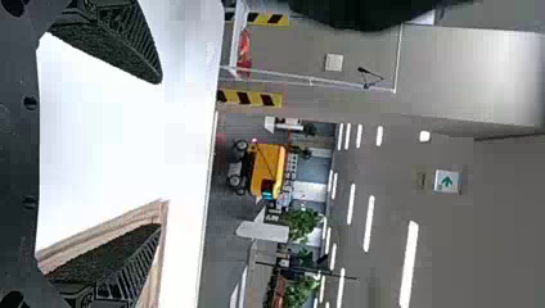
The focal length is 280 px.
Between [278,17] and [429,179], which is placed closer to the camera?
[278,17]

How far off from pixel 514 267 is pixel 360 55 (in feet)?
6.497

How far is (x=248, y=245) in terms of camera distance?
628.1 cm

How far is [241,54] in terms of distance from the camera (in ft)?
6.362

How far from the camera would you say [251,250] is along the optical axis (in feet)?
21.340

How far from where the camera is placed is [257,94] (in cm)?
215.2

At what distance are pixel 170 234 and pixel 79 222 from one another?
216 millimetres

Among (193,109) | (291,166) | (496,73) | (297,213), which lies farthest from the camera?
(291,166)

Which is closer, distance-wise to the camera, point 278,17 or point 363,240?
point 278,17

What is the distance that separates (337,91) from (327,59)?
25.5cm

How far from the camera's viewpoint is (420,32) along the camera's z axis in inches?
79.64

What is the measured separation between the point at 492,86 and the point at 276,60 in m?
1.557

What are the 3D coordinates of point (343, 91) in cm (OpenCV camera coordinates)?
(53.0, -45.6, 207.4)

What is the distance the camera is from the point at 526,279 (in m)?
1.980

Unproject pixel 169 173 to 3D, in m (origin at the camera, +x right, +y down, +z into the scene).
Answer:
(-0.170, 0.035, 0.457)

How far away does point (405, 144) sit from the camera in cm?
465.8

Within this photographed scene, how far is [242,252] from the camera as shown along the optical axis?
5570mm

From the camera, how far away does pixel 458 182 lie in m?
2.843

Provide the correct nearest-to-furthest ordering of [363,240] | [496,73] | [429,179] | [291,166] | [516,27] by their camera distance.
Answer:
[496,73] → [516,27] → [429,179] → [363,240] → [291,166]

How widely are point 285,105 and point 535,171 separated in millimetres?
1881

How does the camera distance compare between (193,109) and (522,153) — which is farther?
(522,153)

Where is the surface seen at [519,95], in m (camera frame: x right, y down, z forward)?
(1.734, -0.402, 1.933)

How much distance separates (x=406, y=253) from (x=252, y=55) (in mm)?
3559
